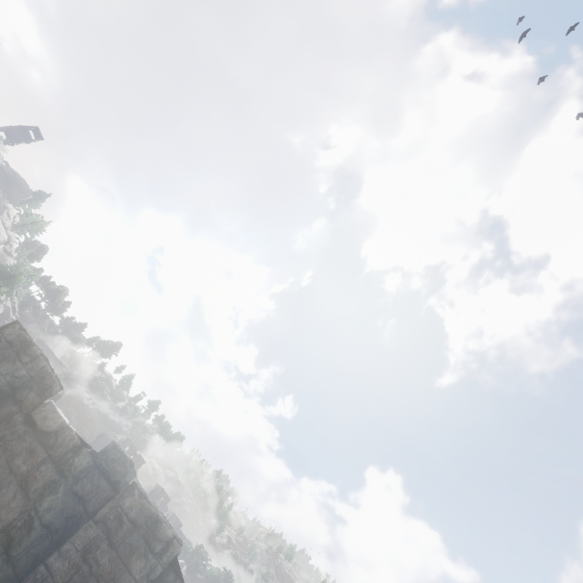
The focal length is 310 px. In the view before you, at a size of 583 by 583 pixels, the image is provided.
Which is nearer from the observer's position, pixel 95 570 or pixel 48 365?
pixel 95 570

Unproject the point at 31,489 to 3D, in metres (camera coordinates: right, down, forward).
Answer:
(-4.25, 3.24, 4.98)

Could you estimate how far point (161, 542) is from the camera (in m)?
4.65

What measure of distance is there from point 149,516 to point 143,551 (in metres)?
0.44

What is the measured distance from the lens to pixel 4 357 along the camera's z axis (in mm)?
5903

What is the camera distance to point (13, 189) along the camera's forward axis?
2607 inches

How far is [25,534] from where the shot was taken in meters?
4.61

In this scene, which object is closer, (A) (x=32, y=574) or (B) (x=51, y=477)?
(A) (x=32, y=574)

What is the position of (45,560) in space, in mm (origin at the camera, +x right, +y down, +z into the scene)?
(-3429, 3763, 4231)

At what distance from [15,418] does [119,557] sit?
3.19 metres

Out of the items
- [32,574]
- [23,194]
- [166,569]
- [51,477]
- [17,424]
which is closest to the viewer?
[32,574]

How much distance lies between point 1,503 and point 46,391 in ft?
7.36

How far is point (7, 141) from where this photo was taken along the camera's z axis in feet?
234

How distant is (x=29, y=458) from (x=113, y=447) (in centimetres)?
127

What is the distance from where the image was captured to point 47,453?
5363 mm

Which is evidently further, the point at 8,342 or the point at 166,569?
the point at 8,342

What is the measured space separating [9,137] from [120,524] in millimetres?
100140

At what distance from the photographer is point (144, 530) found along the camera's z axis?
15.4 feet

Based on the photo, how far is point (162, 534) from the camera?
471cm

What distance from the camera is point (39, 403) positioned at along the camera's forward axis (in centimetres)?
586

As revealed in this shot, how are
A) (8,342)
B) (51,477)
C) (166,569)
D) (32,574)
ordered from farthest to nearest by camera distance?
(8,342), (51,477), (166,569), (32,574)

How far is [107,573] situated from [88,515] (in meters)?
1.02

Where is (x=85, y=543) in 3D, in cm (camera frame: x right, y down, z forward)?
(-301, 369, 443)
